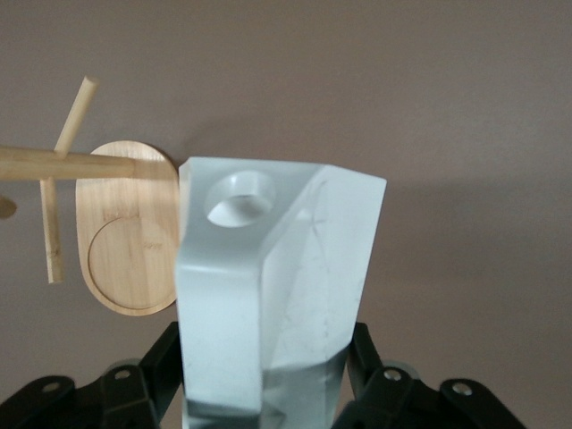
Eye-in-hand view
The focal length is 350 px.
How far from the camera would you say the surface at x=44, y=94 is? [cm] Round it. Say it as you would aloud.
Forty-two centimetres.
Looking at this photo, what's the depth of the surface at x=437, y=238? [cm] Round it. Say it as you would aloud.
Forty-four centimetres.
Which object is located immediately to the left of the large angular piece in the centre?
A wooden stand with pegs
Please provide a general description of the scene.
A light wooden stand with a rounded base and several protruding pegs appears on the left against a plain brownish surface. A white, angular piece with a round hole occupies the centre foreground, with black jointed gripper parts on either side of its lower end.
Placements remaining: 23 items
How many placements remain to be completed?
There are 23 items remaining to be placed.
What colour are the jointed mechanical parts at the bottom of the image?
Black
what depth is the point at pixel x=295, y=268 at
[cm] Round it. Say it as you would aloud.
Thirteen centimetres.
